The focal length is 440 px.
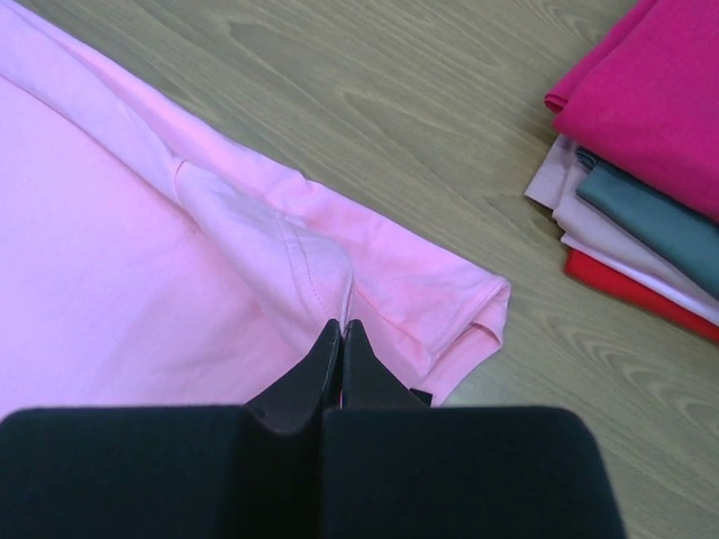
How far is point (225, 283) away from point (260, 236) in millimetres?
65

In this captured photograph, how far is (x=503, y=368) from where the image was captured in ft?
1.01

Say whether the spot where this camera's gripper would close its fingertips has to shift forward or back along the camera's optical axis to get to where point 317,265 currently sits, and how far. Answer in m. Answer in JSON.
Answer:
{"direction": "forward", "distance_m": 0.088}

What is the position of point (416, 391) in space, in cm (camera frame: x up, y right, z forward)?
(-8.0, 3.6, 29.6)

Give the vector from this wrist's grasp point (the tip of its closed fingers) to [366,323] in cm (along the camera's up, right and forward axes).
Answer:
(-1.6, 0.9, 15.1)

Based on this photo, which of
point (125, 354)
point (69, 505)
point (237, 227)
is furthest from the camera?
point (125, 354)

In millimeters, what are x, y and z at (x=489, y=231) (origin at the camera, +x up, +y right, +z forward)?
(30, 94, 327)

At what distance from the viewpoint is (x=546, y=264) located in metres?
0.33

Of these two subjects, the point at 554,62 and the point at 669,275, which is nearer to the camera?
the point at 669,275

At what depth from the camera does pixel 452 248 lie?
322mm

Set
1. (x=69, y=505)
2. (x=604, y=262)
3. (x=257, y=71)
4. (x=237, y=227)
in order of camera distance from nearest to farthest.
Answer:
(x=69, y=505) → (x=237, y=227) → (x=604, y=262) → (x=257, y=71)

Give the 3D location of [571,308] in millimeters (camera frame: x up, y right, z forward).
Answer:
(-27, 152, 321)

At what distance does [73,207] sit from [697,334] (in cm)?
45.8

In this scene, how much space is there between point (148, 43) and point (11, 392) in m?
0.27

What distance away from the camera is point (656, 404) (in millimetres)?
312

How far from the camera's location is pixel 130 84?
12.52 inches

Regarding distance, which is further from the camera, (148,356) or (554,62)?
(554,62)

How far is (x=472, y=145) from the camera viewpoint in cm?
34.0

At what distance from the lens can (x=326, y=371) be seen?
0.10 meters

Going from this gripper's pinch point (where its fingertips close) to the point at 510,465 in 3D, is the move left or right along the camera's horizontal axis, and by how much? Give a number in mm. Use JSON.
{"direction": "right", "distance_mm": 17}

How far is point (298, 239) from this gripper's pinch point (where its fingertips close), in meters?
0.12

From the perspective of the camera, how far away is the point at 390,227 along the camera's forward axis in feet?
1.02

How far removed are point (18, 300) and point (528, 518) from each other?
1.151 ft

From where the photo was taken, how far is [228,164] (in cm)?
31.2

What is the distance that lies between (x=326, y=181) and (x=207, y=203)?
89 mm

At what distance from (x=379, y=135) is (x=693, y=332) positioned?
0.911ft
